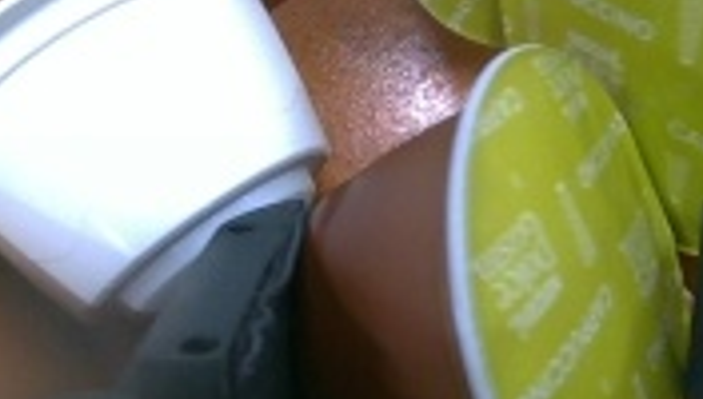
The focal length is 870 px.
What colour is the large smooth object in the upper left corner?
White
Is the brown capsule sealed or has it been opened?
The brown capsule is sealed.
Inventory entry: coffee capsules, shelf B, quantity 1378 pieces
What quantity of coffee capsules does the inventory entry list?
1378 pieces
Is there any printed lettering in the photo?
Yes, there is.
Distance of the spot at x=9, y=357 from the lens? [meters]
0.104 metres
